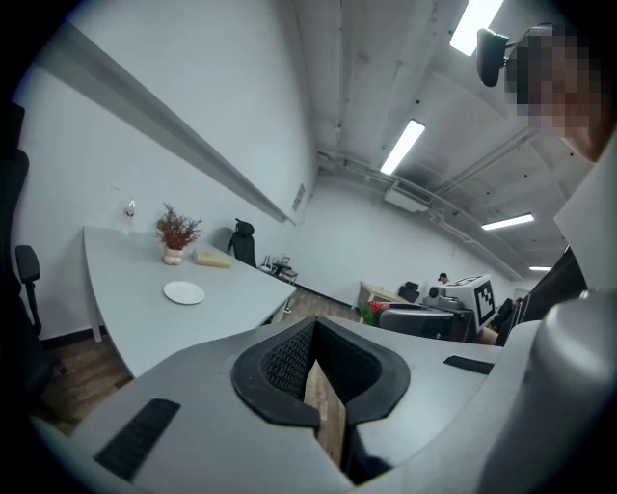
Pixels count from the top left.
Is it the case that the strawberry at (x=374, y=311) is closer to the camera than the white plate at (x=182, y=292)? yes
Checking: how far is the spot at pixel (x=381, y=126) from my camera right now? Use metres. 1.789 m
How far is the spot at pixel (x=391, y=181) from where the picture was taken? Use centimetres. 284.7 cm
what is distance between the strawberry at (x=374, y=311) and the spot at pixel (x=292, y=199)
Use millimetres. 2682 mm
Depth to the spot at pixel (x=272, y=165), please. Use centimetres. 159.3 cm
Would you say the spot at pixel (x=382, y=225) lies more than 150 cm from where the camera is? yes
